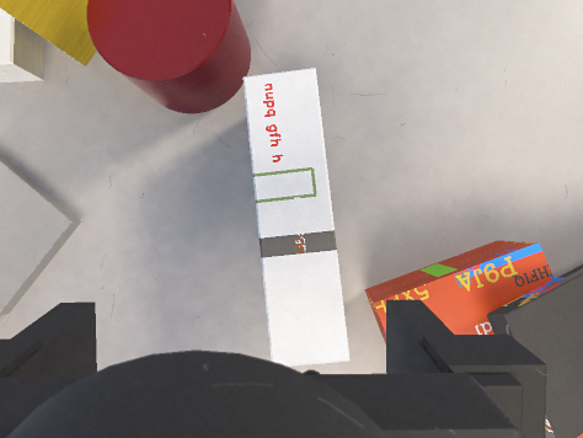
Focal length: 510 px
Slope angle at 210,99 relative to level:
90 deg
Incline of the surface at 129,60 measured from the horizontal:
0 deg
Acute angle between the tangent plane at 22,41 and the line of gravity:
0 deg
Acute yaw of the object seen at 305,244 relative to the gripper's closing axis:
84 deg
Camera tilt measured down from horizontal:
86 deg
